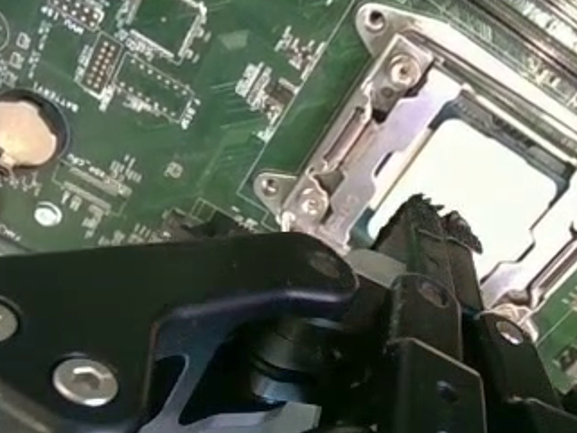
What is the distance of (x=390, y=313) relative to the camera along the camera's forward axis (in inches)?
4.26

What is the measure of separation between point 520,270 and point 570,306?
0.03 meters

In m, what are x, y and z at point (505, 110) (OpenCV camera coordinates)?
(0.058, -0.028, 0.187)

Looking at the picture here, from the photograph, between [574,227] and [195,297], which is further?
[574,227]

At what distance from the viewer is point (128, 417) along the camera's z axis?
7.0 cm

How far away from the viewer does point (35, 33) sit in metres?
0.20

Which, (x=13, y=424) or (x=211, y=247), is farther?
(x=211, y=247)

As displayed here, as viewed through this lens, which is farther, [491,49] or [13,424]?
[491,49]

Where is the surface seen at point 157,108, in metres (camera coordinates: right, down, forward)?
(-0.035, -0.029, 0.206)

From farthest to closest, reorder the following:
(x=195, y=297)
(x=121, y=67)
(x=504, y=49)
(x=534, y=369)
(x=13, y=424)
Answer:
(x=121, y=67)
(x=504, y=49)
(x=534, y=369)
(x=195, y=297)
(x=13, y=424)

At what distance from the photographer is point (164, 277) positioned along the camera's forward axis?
92 mm

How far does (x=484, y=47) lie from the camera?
0.18 m

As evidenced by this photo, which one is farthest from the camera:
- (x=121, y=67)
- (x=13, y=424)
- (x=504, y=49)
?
(x=121, y=67)

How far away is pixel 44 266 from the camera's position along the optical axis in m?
0.09

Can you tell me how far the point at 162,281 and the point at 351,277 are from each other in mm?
33

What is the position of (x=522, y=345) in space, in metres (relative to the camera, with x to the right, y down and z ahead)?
(0.040, 0.022, 0.117)

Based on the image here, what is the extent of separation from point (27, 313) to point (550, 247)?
160 mm

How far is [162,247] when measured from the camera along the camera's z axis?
0.321ft

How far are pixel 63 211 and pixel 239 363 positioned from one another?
138mm

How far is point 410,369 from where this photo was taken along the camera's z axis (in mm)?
90

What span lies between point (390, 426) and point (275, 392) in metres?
0.03

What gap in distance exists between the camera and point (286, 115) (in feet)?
0.66
